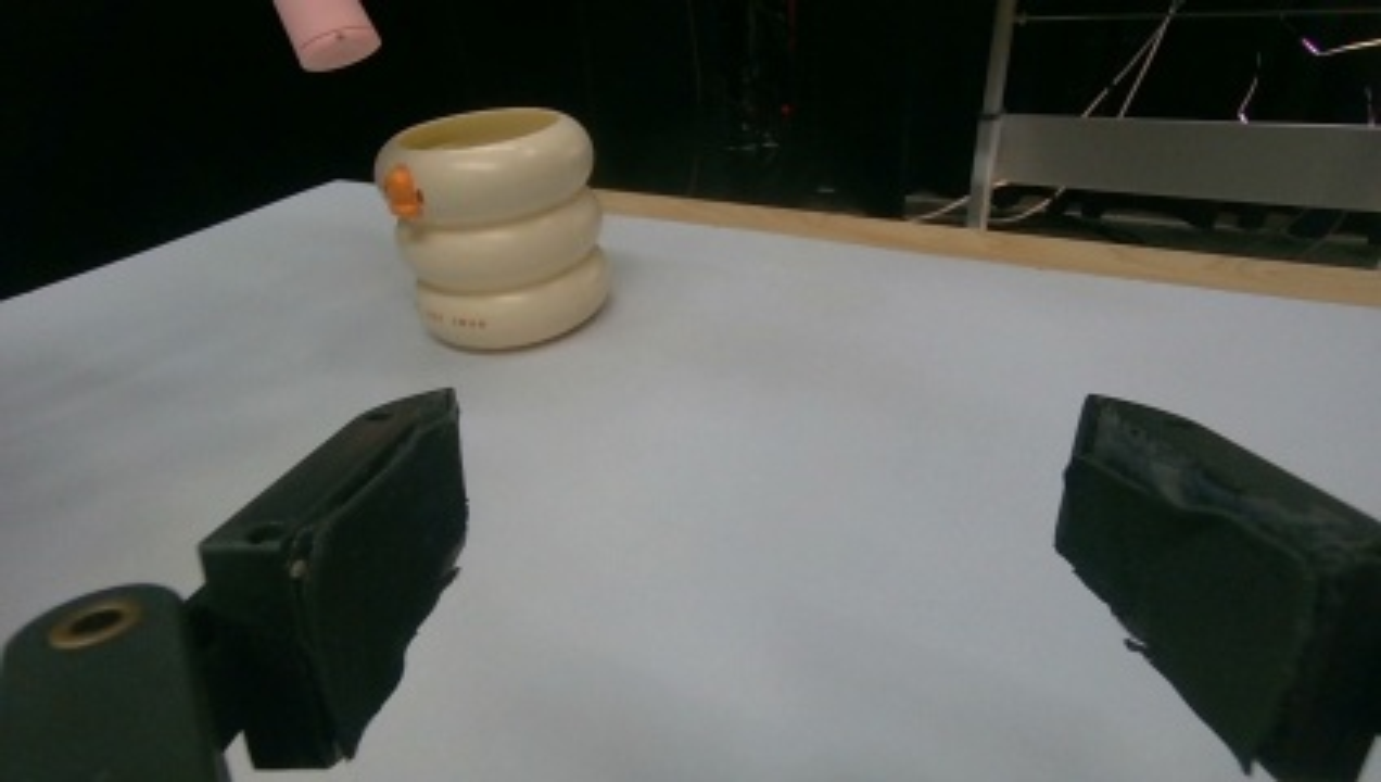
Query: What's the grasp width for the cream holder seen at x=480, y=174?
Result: It's about 9.7 centimetres across.
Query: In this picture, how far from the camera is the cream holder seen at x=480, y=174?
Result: Looks like 30.2 centimetres.
